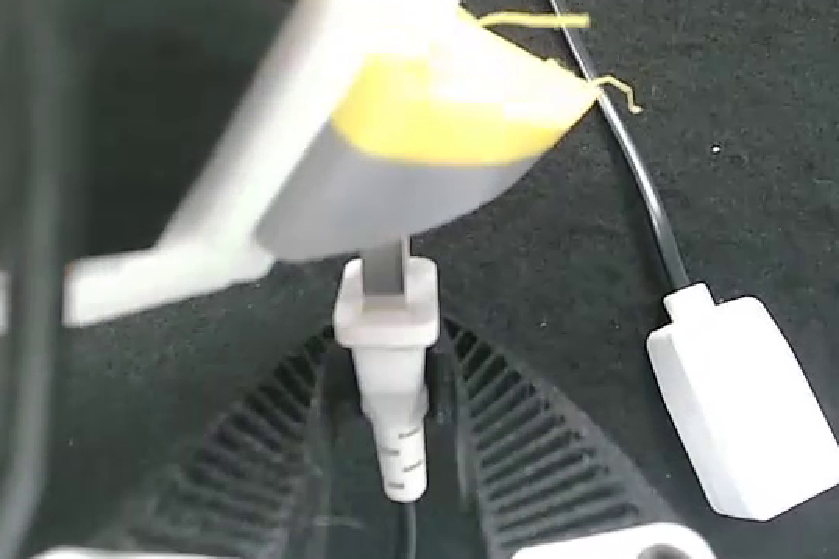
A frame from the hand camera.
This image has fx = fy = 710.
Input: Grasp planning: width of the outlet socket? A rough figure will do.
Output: About 3 cm, judging by the image.
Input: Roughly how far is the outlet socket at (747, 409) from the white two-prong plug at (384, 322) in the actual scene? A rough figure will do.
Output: My estimate is 10 cm.
